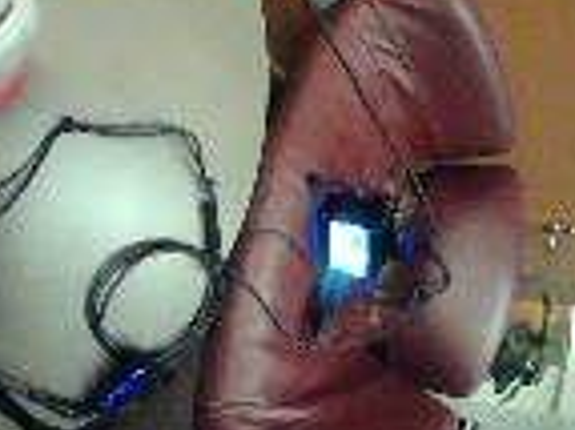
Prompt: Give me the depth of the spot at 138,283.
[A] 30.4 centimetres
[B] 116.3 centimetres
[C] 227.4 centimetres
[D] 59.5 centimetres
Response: [A]

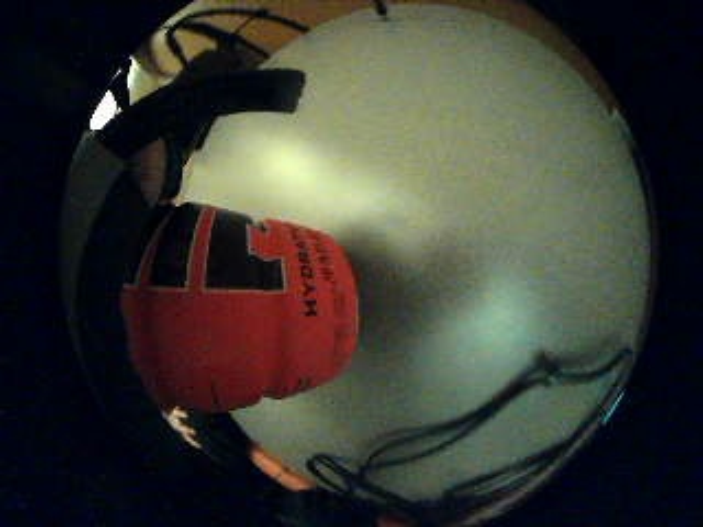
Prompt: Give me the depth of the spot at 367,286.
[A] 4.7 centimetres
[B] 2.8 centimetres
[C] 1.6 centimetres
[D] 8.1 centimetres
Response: [D]

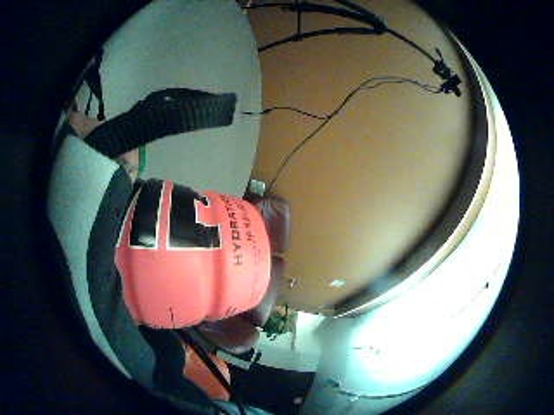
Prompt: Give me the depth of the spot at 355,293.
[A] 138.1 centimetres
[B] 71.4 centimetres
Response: [A]

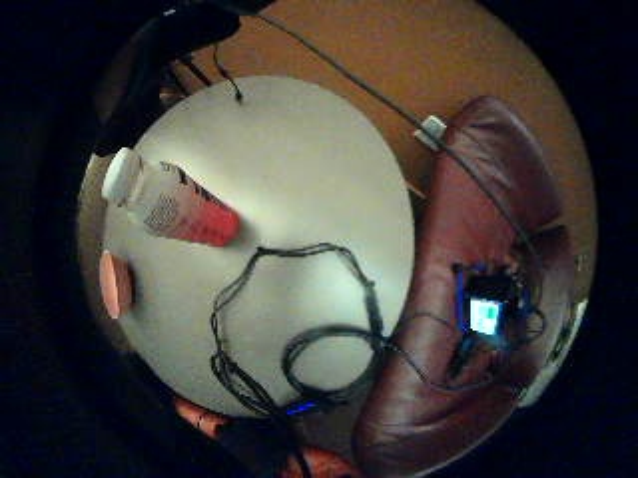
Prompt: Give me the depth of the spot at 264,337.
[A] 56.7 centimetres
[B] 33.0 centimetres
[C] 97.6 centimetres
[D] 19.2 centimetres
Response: [D]

